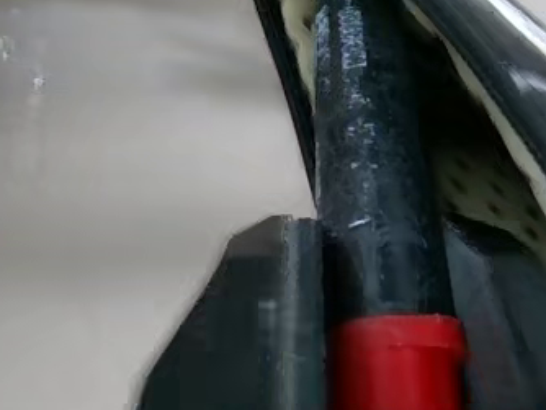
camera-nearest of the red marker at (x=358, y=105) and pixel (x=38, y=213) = the red marker at (x=358, y=105)
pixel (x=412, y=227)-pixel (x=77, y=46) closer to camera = pixel (x=412, y=227)
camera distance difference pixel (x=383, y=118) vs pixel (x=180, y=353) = 28 mm
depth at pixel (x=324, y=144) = 97 mm
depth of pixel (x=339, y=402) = 67 mm
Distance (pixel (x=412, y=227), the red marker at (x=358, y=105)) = 24 mm
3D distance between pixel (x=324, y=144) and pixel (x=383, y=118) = 10 mm
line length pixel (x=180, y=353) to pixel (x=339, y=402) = 17 mm
